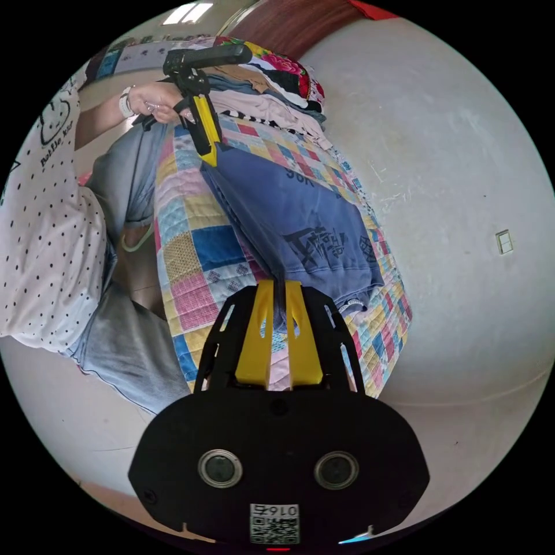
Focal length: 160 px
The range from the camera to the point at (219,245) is 249 mm.
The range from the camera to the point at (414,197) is 615 mm.
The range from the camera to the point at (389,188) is 703 mm.
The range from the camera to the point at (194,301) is 225 mm.
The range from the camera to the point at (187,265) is 230 mm.
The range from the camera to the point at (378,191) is 761 mm.
